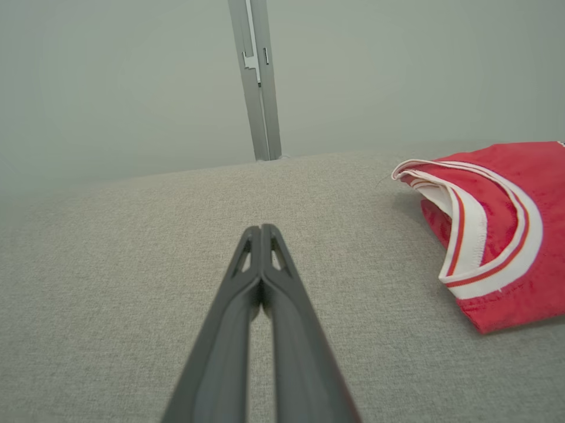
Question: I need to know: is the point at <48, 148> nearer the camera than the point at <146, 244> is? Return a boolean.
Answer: false

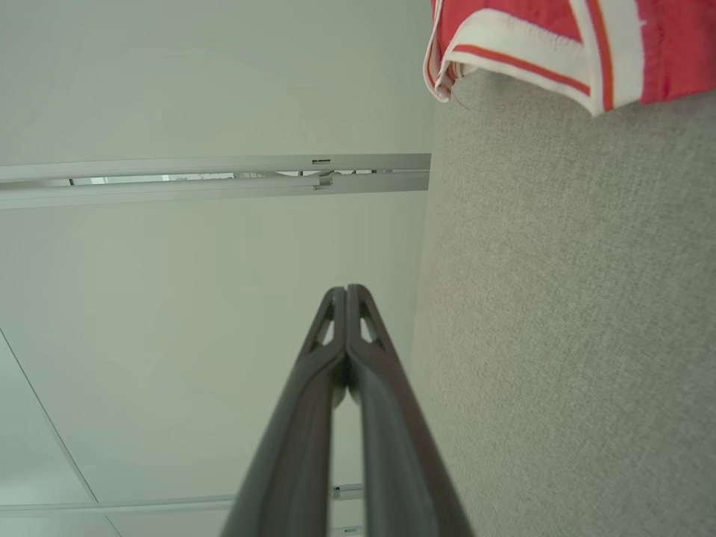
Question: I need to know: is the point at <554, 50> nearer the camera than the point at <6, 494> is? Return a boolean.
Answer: true

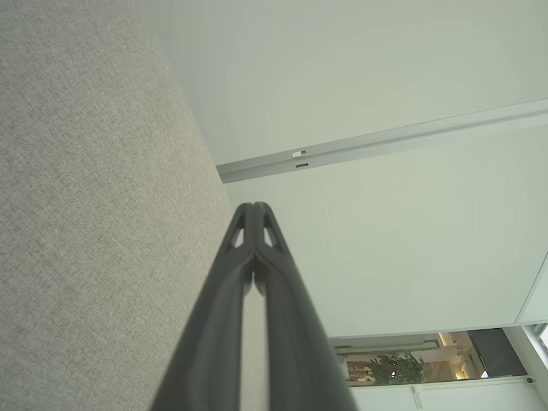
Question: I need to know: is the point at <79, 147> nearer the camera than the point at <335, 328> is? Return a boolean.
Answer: true

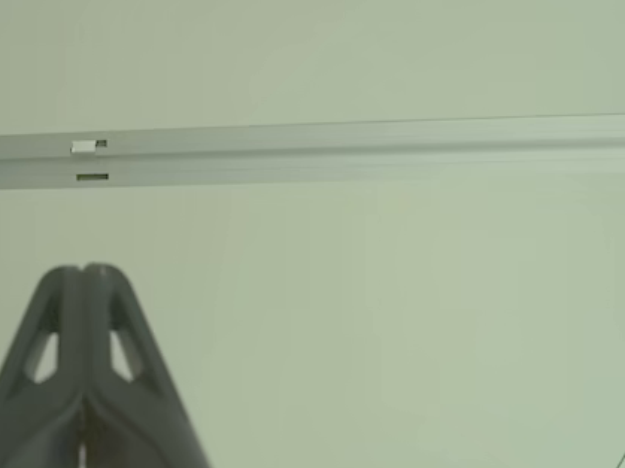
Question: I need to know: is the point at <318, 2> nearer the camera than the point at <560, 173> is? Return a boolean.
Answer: true

